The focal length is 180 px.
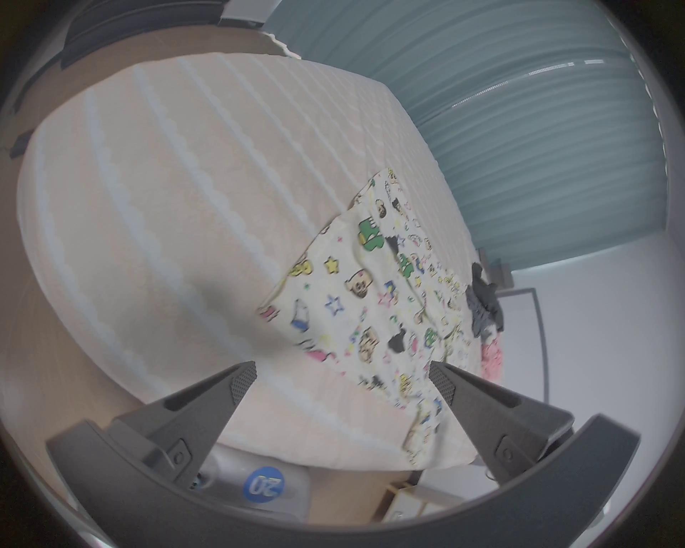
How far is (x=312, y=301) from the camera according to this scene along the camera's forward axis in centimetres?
20.6

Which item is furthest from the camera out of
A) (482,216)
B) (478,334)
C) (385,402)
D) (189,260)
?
(482,216)

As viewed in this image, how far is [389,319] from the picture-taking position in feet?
0.954

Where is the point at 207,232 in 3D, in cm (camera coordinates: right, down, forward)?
(-12.2, -3.8, 14.4)

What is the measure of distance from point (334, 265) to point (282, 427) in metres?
0.196

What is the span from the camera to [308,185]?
0.790 ft

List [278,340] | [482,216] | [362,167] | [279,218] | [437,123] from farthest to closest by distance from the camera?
[482,216] > [437,123] > [362,167] > [279,218] > [278,340]

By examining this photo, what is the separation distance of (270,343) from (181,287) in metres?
0.095

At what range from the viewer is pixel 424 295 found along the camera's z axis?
40.7cm

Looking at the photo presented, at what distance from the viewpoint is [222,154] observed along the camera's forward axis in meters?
0.163

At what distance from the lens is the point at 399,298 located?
0.327 meters

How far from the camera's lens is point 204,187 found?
0.147 metres

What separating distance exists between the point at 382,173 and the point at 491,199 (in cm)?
146.1

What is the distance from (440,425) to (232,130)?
0.754 metres

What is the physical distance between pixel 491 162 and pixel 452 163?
307 millimetres

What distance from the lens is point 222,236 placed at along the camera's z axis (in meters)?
0.153

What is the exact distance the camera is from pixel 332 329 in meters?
0.215

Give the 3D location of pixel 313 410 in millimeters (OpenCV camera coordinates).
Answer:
(-32, 153, 177)

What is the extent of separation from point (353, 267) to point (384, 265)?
6.8cm

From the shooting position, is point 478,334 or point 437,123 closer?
point 478,334

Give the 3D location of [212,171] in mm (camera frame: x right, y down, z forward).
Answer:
(-135, -107, 153)

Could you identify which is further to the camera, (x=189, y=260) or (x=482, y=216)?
(x=482, y=216)

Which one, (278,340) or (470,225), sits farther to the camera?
(470,225)
